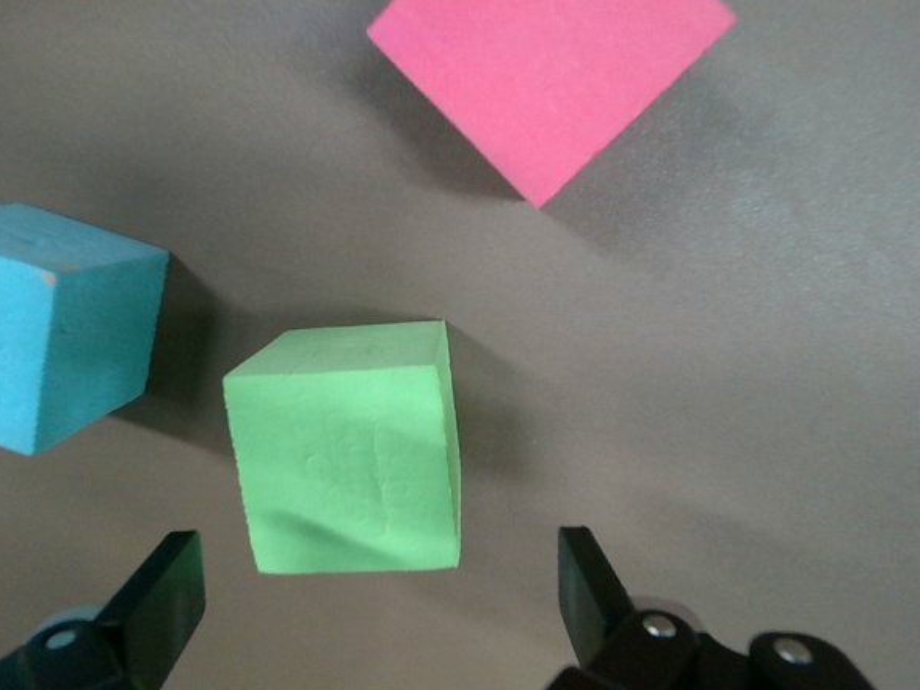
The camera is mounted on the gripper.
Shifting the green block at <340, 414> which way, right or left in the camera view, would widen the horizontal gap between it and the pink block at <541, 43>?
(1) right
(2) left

2

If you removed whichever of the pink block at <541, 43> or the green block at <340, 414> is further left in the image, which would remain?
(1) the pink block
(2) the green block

1

